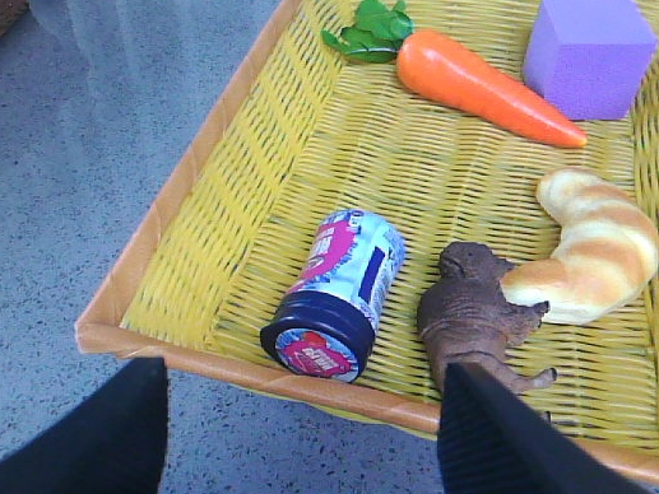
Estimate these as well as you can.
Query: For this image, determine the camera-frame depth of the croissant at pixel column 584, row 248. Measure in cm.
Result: 32.3
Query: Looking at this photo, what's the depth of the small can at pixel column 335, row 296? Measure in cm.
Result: 27.8
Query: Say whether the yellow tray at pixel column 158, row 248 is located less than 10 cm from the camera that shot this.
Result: nope
